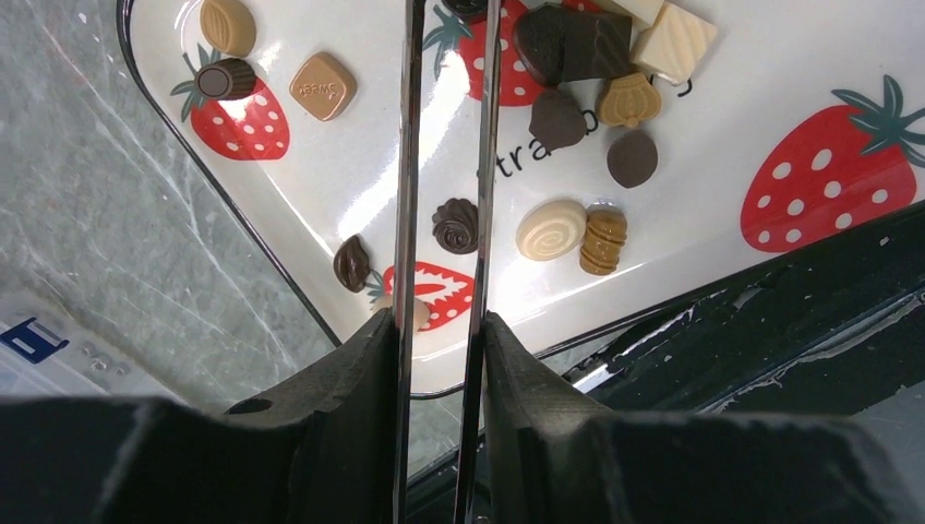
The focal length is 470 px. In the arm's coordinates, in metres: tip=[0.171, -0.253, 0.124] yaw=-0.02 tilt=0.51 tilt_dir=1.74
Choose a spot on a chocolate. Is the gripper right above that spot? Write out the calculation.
Chocolate: at (457, 213)
Going straight down, the gripper lands at: (470, 228)
Offset right in the picture ≈ -0.007 m
Offset up in the picture ≈ 0.006 m
Picture right, in the arm's axes = (cos(yaw), sin(yaw)) = (cos(-0.02), sin(-0.02)) = (1.000, -0.020)
Picture up, in the arm's axes = (-sin(yaw), cos(yaw)) = (0.020, 1.000)
Move = offset right × picture right + offset up × picture up = -0.007 × (1.000, -0.020) + 0.006 × (0.020, 1.000) = (-0.007, 0.006) m
New position = tip + move = (0.171, -0.253) + (-0.007, 0.006) = (0.164, -0.247) m
Length of the move = √((-0.007)² + 0.006²) = 0.009 m
Lined up (within 0.02 m)? 0.009 < 0.02, so yes
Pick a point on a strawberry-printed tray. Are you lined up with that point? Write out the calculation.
Strawberry-printed tray: at (788, 133)
Going straight down, the gripper lands at: (470, 228)
Offset right in the picture ≈ 0.144 m
Offset up in the picture ≈ 0.049 m
Picture right, in the arm's axes = (cos(yaw), sin(yaw)) = (cos(-0.02), sin(-0.02)) = (1.000, -0.020)
Picture up, in the arm's axes = (-sin(yaw), cos(yaw)) = (0.020, 1.000)
Move = offset right × picture right + offset up × picture up = 0.144 × (1.000, -0.020) + 0.049 × (0.020, 1.000) = (0.145, 0.046) m
New position = tip + move = (0.171, -0.253) + (0.145, 0.046) = (0.316, -0.207) m
Length of the move = √(0.145² + 0.046²) = 0.152 m
Lined up (within 0.02 m)? 0.152 ≥ 0.02, so no
